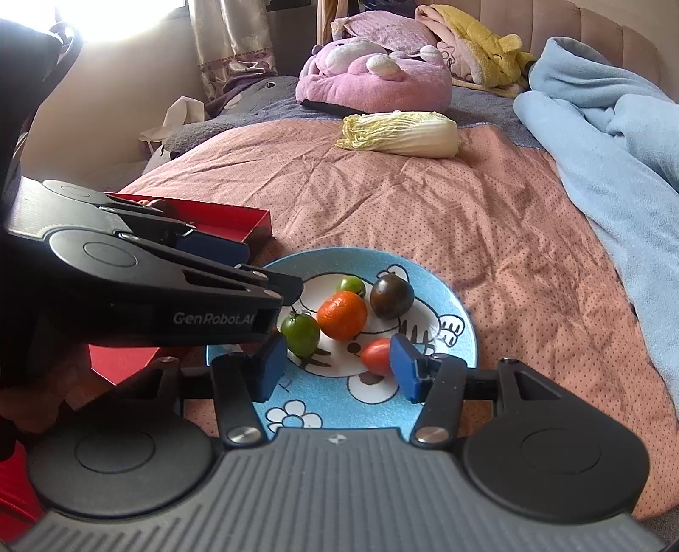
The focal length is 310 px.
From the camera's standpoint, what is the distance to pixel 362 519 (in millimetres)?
36

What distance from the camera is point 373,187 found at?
421 millimetres

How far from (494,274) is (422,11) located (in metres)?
1.343

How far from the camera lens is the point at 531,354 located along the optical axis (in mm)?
222

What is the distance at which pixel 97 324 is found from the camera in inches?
2.46

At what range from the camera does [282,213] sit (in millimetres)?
390

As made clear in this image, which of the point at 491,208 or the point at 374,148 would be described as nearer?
the point at 491,208

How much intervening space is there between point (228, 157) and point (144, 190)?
16.1 centimetres

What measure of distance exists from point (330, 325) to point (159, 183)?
0.421 m

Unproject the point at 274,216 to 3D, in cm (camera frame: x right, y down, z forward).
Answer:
(-8.0, -6.2, 38.5)

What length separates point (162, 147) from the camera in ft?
3.034

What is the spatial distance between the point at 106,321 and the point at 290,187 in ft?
1.267

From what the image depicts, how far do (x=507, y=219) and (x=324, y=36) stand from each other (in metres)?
1.293

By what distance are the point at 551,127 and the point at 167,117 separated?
1298 mm

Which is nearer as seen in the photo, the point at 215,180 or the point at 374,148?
the point at 215,180

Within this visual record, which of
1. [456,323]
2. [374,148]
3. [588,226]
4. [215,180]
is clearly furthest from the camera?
[374,148]

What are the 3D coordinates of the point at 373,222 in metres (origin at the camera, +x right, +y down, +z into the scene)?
(0.040, -0.051, 0.366)

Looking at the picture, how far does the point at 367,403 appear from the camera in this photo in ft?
0.694

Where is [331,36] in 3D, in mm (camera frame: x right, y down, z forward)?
(-32, -1010, 1128)

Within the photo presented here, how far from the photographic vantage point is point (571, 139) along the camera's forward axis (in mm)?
367

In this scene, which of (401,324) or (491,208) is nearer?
(401,324)

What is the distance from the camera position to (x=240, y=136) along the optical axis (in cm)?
57.2

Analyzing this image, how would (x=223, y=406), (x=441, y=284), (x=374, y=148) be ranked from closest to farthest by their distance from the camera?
(x=223, y=406), (x=441, y=284), (x=374, y=148)
